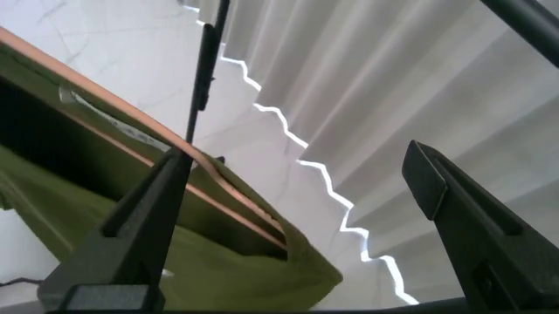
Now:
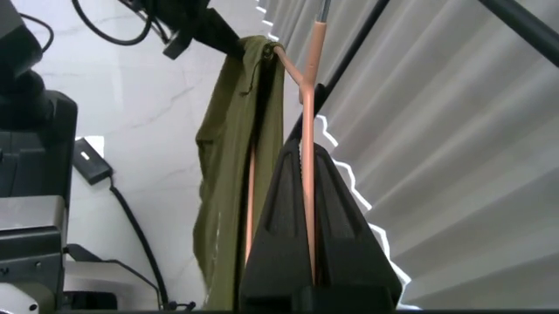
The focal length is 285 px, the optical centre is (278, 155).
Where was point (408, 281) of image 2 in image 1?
[349, 206]
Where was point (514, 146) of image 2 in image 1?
[421, 60]
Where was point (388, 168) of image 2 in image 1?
[314, 104]
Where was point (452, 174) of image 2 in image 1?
[371, 98]
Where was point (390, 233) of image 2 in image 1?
[327, 167]
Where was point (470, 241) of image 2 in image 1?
[395, 159]
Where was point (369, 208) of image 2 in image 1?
[304, 147]
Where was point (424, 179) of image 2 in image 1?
[348, 108]
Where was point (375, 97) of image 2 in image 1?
[287, 30]
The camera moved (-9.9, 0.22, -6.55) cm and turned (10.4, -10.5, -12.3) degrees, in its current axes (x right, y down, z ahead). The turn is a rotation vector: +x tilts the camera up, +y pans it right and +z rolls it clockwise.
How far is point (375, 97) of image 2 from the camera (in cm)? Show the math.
In image 1: (287, 30)
Lens distortion: small
Corrected for the turn = (287, 30) rotated by (-10.4, 10.5, 12.3) degrees = (358, 95)
Disparity in x = 358 - 375 = -17 px
Pixels from centre = 358 - 278 = 80 px
Depth = (focal length * move right - pixels from centre * move ahead) / disparity = (285 * (-9.9) - 80 * (-6.55)) / (-17) = (-2821.5 - (-524)) / (-17) = -2297.5 / (-17) = 135.1 cm
